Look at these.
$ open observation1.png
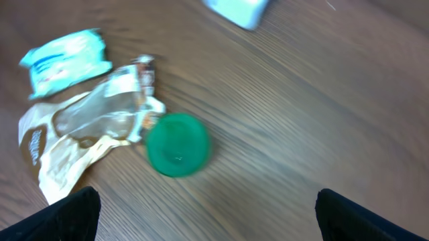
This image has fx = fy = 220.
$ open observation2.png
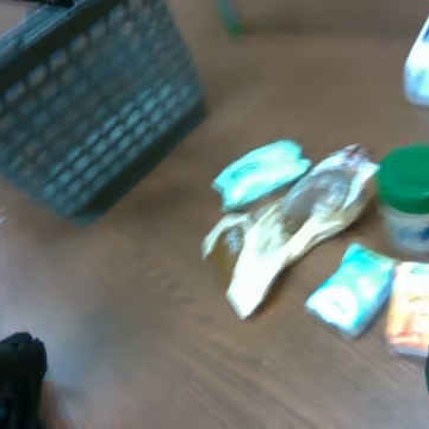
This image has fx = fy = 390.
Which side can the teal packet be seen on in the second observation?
Right.

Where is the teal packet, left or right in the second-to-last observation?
Left.

